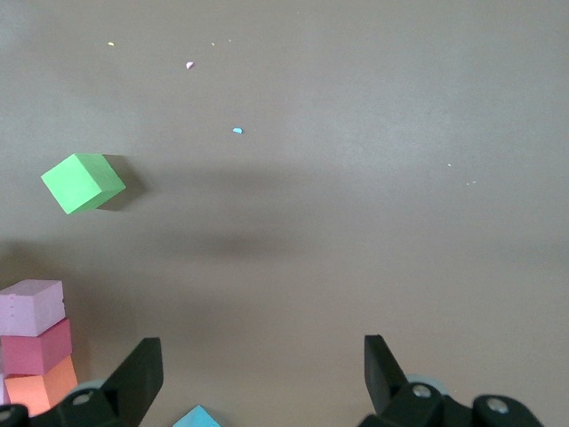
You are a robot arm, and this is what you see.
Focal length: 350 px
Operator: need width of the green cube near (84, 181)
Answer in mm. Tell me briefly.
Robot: 80 millimetres
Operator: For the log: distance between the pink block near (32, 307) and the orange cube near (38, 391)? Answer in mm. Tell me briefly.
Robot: My estimate is 129 millimetres.
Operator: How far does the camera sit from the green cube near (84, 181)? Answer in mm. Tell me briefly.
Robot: 437 millimetres, roughly.
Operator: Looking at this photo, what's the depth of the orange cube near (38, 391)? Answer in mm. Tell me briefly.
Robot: I'd say 494 millimetres.
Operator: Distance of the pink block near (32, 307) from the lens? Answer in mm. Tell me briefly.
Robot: Its depth is about 475 millimetres.
